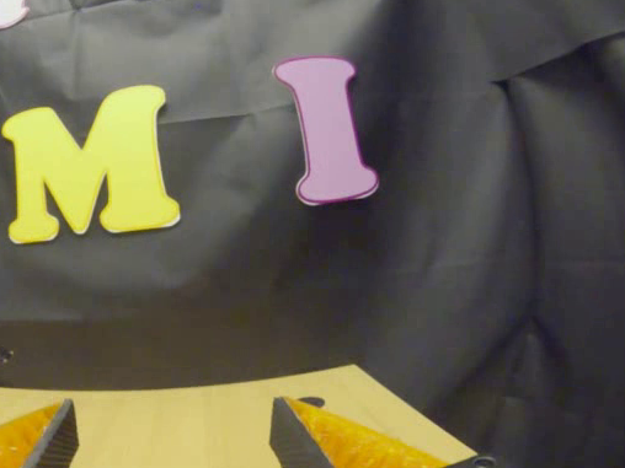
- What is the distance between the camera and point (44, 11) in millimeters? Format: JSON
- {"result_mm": 656}
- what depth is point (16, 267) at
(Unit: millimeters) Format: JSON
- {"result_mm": 602}
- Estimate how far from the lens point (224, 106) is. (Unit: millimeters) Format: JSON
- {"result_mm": 680}
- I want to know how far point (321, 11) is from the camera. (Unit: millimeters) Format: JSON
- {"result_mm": 725}
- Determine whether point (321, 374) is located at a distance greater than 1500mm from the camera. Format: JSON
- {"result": false}
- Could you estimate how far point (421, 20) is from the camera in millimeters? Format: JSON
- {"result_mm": 743}
